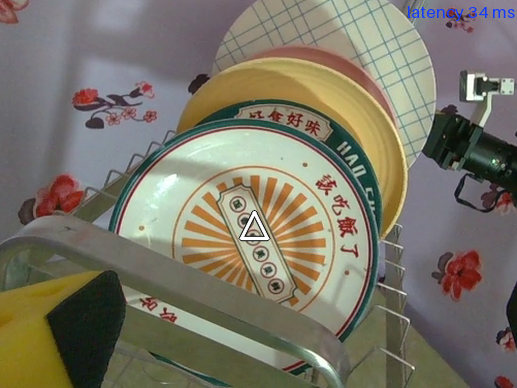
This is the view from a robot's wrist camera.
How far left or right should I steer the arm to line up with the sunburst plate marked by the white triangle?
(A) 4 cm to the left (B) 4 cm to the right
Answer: (A) 4 cm to the left
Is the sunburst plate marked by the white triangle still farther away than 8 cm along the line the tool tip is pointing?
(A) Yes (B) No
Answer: (A) Yes
